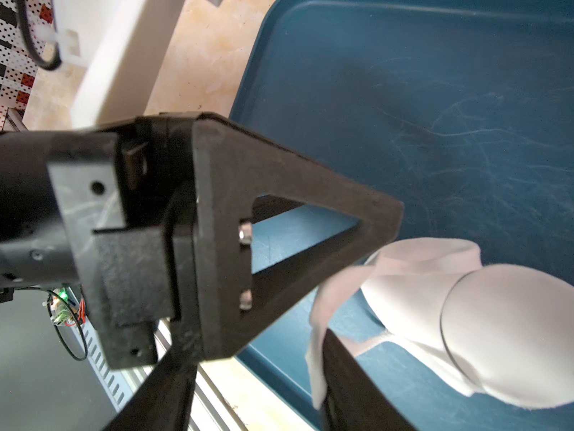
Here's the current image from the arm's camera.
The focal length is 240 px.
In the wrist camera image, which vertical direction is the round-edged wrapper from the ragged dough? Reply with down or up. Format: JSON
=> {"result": "down"}
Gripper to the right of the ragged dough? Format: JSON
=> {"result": false}
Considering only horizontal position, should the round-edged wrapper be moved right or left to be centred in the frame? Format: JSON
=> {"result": "left"}
